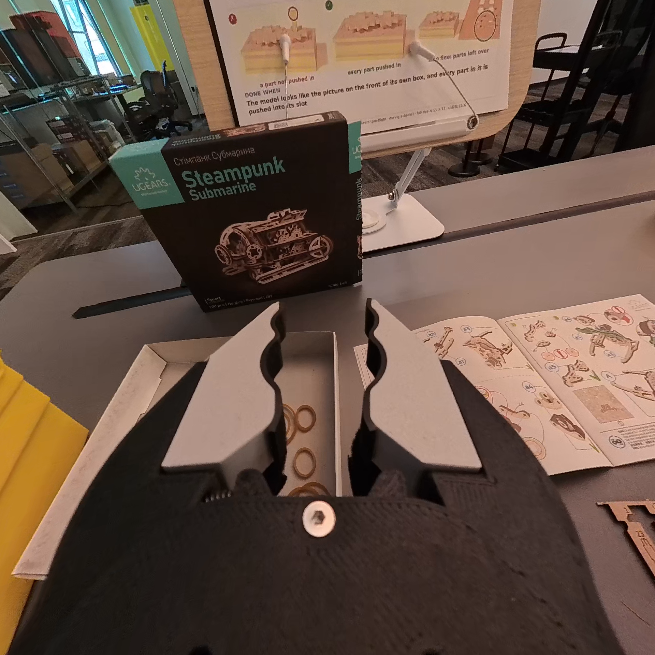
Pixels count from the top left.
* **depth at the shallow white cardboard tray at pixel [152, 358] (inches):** 10.6
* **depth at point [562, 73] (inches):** 144.4
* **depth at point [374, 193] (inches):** 87.5
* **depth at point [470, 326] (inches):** 10.3
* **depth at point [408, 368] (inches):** 3.5
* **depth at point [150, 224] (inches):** 9.9
